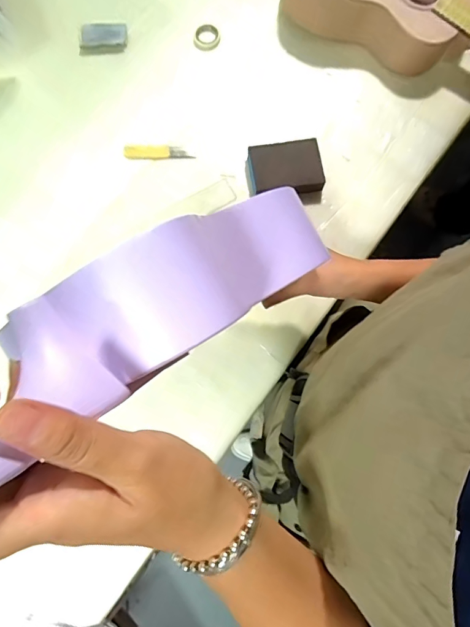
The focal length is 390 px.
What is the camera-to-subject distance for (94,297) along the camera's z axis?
187 mm

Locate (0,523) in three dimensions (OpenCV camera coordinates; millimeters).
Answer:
(-84, 75, 140)

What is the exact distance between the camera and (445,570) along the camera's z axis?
0.489 ft

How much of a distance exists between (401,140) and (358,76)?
0.392ft

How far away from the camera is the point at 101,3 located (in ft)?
2.002

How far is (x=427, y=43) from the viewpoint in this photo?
0.526 meters

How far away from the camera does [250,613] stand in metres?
0.221

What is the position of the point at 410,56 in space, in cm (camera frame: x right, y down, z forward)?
(24.7, -36.2, 55.1)

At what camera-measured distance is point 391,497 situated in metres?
0.185

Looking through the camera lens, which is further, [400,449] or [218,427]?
[218,427]

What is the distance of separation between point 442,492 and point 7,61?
763 millimetres

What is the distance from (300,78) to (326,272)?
0.366 metres

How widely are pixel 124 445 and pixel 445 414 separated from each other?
14.2 cm

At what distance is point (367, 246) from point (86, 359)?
45.1 cm

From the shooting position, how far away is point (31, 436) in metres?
0.139

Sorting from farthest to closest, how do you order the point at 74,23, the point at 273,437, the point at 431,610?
the point at 74,23, the point at 273,437, the point at 431,610

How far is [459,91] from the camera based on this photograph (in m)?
0.581

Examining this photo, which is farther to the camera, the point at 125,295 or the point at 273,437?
the point at 273,437

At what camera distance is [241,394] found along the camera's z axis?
49.7cm

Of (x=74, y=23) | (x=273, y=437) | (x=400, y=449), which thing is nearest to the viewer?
(x=400, y=449)

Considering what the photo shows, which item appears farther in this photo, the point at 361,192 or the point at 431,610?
the point at 361,192

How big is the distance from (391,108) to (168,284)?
1.753ft

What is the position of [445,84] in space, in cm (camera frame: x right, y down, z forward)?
(31.3, -33.9, 58.1)
